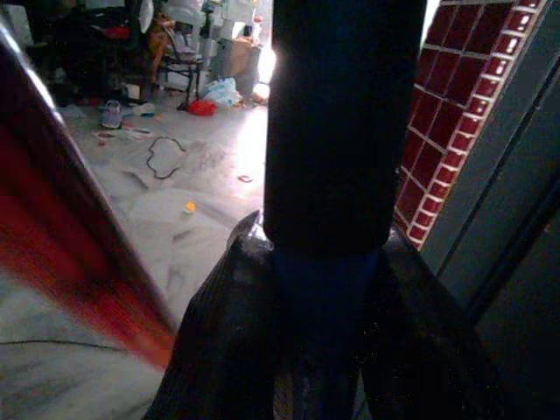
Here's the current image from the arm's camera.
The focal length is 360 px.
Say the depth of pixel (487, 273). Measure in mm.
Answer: 396 mm
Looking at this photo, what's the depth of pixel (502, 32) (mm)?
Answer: 322 mm
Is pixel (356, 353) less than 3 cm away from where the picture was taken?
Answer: Nope
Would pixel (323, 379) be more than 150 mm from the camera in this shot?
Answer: Nope
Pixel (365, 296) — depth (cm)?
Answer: 6.9 cm
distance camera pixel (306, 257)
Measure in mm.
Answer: 63 mm
